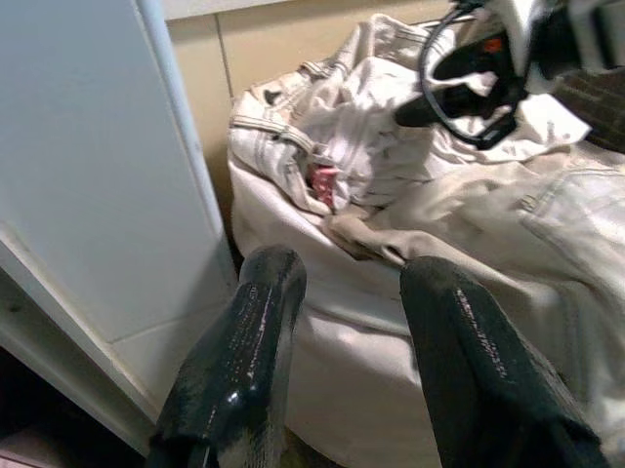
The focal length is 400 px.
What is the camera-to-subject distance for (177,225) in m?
0.314

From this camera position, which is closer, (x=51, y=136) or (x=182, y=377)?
(x=182, y=377)

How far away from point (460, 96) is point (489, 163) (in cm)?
6.2

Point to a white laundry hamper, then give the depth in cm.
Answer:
(332, 337), 29.1 cm

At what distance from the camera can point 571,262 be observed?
0.248 meters

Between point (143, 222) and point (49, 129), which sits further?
point (143, 222)

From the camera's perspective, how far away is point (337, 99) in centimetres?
36.4

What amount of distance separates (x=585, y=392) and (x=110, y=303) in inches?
14.08

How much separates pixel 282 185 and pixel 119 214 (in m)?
0.118

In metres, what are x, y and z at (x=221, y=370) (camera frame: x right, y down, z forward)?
(-0.014, 0.020, 0.059)

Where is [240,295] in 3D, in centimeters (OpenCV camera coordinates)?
(-1.4, 1.2, 7.5)

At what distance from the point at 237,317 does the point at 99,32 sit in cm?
20.4

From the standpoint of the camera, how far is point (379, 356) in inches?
11.15

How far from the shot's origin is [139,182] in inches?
10.66

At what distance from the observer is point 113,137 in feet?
0.794

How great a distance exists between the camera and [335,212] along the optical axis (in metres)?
0.331

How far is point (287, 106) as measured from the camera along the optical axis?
335 mm

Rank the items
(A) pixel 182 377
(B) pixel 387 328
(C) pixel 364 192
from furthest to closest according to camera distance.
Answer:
1. (C) pixel 364 192
2. (B) pixel 387 328
3. (A) pixel 182 377
